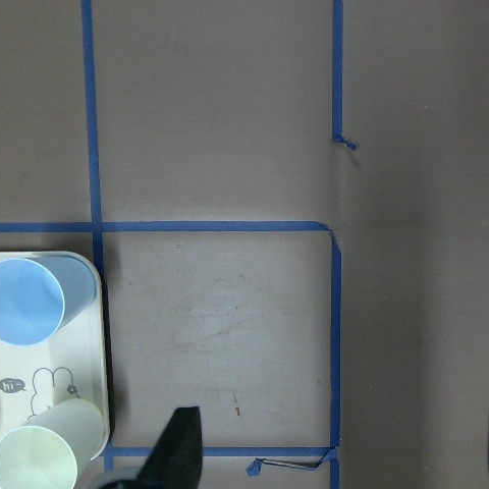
How far does the hand need to go straight ahead to be even with the blue cup seen at (25,302)? Give it in cm. Reply in plain English. The blue cup seen at (25,302) is 28.3 centimetres ahead.
Which way and how far, horizontally and vertically, to line the fingers up with the white cup seen at (42,458)? Give it in cm. Reply in plain English. 28.2 centimetres to the left and 18.5 centimetres down, roughly.
how far ahead of the gripper tips is the white cup seen at (42,458) along its axis
Give it in cm. Reply in plain English. Looks like 28.2 centimetres.
Is the blue cup seen at (25,302) left or right of the gripper, and by how much? Give it in cm. Reply in plain English. 28.7 centimetres to the left.
